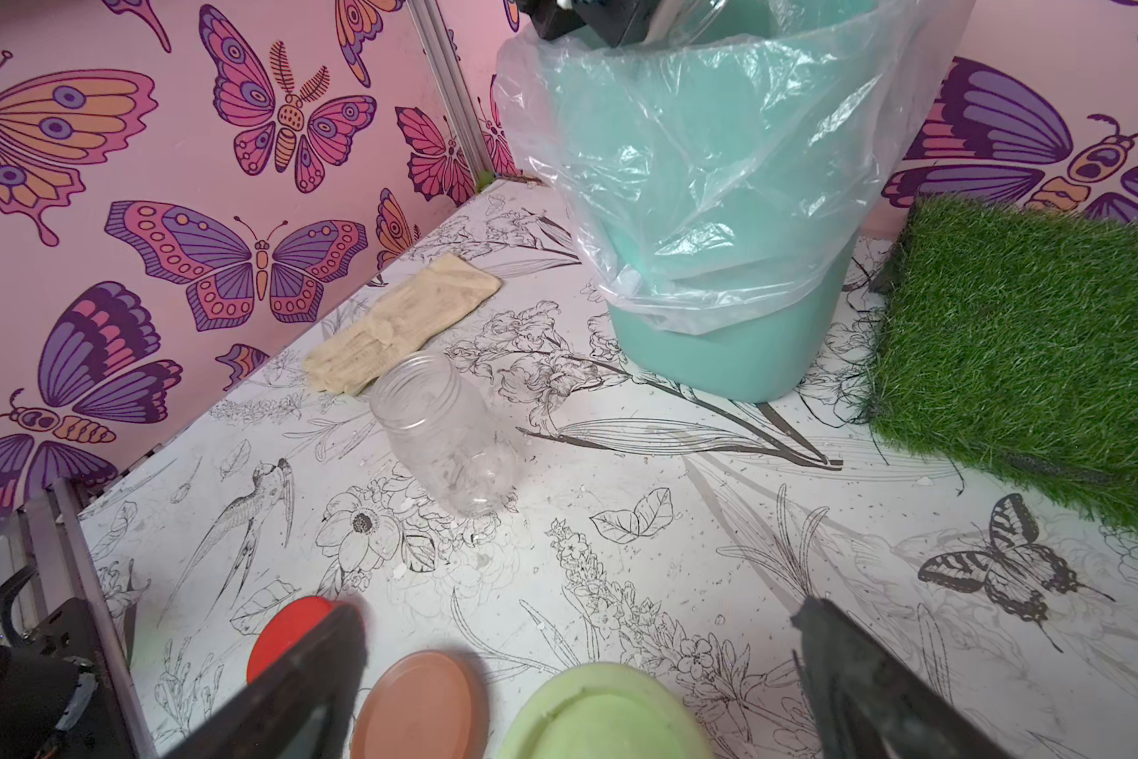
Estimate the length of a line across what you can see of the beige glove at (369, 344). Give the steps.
Actual size ~ 24.7 cm
Endpoints: (311, 386), (476, 268)
Size in the image = sqrt((476 - 311)**2 + (386 - 268)**2) = 203 px
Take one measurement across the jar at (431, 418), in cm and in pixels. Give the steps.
Actual size ~ 13.4 cm
Endpoints: (389, 371), (505, 500)
Size in the image = sqrt((505 - 389)**2 + (500 - 371)**2) = 173 px
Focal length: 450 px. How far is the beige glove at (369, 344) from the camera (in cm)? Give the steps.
Distance from the camera = focal length * actual size / size in the image = 450 * 24.7 / 203 = 54.8 cm
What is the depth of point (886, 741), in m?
0.072
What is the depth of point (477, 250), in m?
0.661
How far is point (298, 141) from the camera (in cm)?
62.1
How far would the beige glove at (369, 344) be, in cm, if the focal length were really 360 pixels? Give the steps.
Distance from the camera = focal length * actual size / size in the image = 360 * 24.7 / 203 = 43.8 cm
